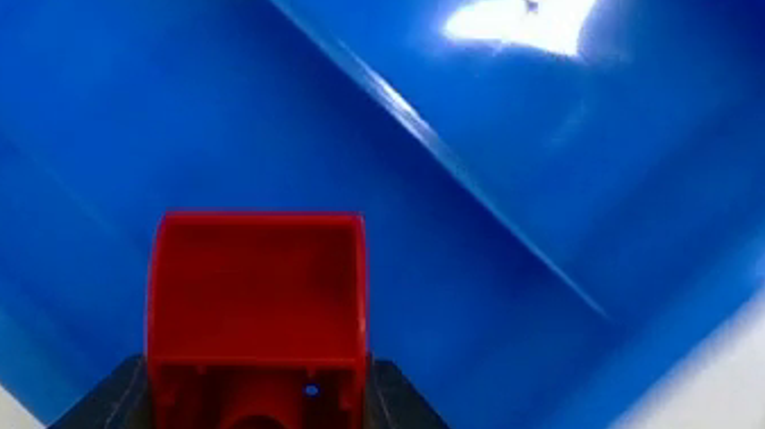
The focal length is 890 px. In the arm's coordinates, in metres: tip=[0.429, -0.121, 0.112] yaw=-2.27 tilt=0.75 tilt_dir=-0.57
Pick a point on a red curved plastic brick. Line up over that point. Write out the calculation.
Red curved plastic brick: pixel (255, 293)
Spot straight below the gripper: (261, 377)
Error right in the image ≈ 0.000 m
Error up in the image ≈ 0.016 m
Image right, in the arm's axes = (cos(yaw), sin(yaw)) = (cos(-2.27), sin(-2.27)) = (-0.644, -0.765)
Image up, in the arm's axes = (-sin(yaw), cos(yaw)) = (0.765, -0.644)
Move = error right * image right + error up * image up = 0.000 * (-0.644, -0.765) + 0.016 * (0.765, -0.644) = (0.012, -0.010) m
Goal = tip + move = (0.429, -0.121) + (0.012, -0.010) = (0.441, -0.131) m
Length of the move = sqrt(0.012^2 + (-0.010)^2) = 0.016 m
Lined up before moving (within 0.02 m)? 0.016 < 0.02, so yes
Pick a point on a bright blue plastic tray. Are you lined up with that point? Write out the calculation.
Bright blue plastic tray: pixel (593, 3)
Spot straight below the gripper: (261, 377)
Error right in the image ≈ 0.071 m
Error up in the image ≈ 0.074 m
Image right, in the arm's axes = (cos(yaw), sin(yaw)) = (cos(-2.27), sin(-2.27)) = (-0.644, -0.765)
Image up, in the arm's axes = (-sin(yaw), cos(yaw)) = (0.765, -0.644)
Move = error right * image right + error up * image up = 0.071 * (-0.644, -0.765) + 0.074 * (0.765, -0.644) = (0.011, -0.102) m
Goal = tip + move = (0.429, -0.121) + (0.011, -0.102) = (0.440, -0.223) m
Length of the move = sqrt(0.011^2 + (-0.102)^2) = 0.103 m
Lined up (within 0.02 m)? 0.103 >= 0.02, so no
